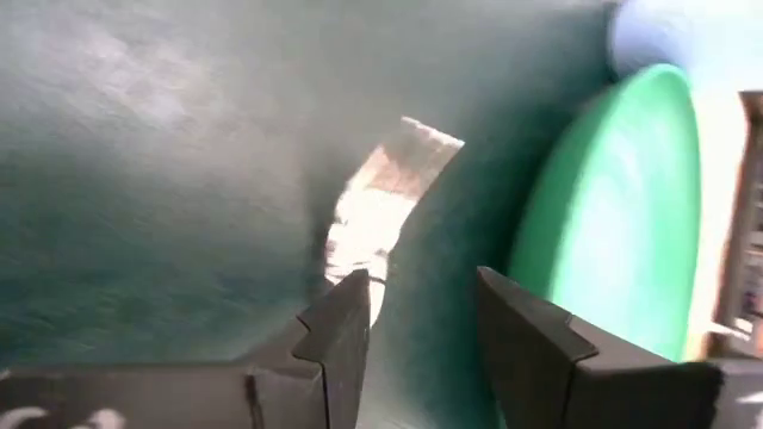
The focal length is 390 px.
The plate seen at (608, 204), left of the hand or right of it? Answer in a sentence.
With respect to the fingers, the plate seen at (608, 204) is located on the right.
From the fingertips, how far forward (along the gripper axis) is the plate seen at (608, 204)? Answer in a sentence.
Looking down the gripper's axis, the fingertips are behind the plate seen at (608, 204) by 131 mm.
